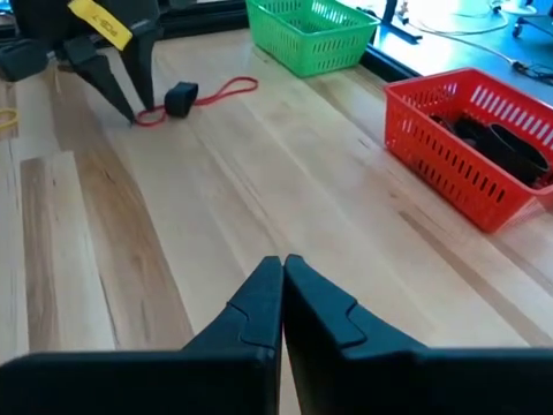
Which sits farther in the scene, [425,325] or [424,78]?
[424,78]

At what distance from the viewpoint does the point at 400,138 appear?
338mm

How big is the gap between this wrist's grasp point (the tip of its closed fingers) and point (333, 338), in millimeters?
49

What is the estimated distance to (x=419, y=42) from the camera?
2.801 m

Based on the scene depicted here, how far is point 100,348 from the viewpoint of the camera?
0.202m

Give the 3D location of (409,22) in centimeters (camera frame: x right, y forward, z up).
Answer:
(106.0, 306.3, 148.5)

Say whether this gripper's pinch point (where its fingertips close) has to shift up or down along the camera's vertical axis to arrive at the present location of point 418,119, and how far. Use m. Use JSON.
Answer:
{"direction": "up", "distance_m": 0.089}

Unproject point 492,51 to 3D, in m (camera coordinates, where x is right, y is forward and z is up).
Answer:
(1.520, 2.736, 1.105)

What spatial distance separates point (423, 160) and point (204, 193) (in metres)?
0.183

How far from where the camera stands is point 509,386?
0.036 m

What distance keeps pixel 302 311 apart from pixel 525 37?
3.692 m

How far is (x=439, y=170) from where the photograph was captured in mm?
308

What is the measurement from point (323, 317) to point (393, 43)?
306.7cm

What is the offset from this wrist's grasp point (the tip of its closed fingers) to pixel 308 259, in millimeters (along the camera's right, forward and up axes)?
(19, 151, -18)

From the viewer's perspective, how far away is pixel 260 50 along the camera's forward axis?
0.508m

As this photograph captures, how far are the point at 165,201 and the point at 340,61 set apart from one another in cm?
29.7

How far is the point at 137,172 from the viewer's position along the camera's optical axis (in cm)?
31.0

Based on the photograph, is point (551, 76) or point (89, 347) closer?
point (89, 347)

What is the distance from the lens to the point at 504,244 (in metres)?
0.286

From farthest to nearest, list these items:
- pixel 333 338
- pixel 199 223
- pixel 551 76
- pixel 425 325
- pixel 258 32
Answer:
pixel 551 76
pixel 258 32
pixel 199 223
pixel 425 325
pixel 333 338

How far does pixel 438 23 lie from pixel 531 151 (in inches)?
130.24

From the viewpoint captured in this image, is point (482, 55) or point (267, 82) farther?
point (482, 55)

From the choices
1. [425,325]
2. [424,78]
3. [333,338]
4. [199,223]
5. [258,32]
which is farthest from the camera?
[258,32]

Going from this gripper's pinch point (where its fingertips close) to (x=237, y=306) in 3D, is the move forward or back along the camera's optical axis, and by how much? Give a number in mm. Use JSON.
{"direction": "back", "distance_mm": 39}

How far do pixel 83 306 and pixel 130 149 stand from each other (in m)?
0.160

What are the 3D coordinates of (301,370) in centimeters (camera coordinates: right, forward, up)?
(0.5, 8.0, -3.5)

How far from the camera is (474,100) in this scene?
0.372 m
